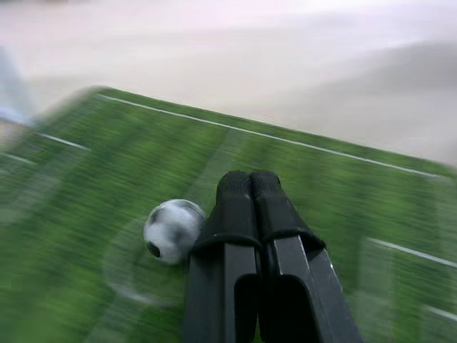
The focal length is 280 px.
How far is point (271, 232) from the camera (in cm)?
6.7
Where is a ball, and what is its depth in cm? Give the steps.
Pixel: (173, 225)
Edges: (157, 259), (186, 200)
Apparent size = √((186 − 157)² + (259 − 200)²) = 66 px
Physical size ≈ 2.4 cm
Depth = focal length × physical size / apparent size = 280 × 2.4 / 66 = 10.2 cm
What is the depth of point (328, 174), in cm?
14.0
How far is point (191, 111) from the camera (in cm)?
18.3
